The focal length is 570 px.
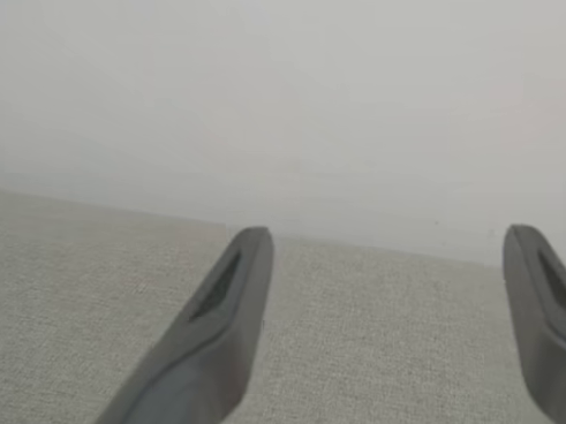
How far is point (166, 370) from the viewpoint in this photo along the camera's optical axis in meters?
0.085

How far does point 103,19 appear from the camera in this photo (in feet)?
1.895

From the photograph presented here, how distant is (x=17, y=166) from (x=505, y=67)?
1.767ft

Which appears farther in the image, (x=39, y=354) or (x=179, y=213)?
(x=179, y=213)

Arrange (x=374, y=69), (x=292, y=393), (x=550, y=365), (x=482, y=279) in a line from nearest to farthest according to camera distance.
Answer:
(x=550, y=365), (x=292, y=393), (x=482, y=279), (x=374, y=69)

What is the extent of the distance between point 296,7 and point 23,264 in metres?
0.319

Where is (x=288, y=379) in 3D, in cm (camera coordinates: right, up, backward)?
(0.4, -8.9, -32.1)

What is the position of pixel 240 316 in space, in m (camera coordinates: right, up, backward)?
(-0.006, -0.016, -0.095)

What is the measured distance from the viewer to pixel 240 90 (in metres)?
0.590

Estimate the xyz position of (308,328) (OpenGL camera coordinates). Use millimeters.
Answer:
(16, -71, -359)

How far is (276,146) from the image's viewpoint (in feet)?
2.010

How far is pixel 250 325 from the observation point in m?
0.097

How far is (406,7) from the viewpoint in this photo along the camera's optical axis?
1.692 feet

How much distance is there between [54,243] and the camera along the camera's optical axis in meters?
0.430

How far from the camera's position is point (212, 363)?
0.089 m

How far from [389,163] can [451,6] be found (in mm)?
176

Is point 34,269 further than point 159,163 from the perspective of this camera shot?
No

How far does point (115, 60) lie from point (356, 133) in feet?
0.843

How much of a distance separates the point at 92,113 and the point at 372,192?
310 millimetres

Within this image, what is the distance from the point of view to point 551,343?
0.076 meters

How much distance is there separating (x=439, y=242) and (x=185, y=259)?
1.057 ft

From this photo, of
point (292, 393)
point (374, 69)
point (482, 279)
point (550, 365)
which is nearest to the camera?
point (550, 365)
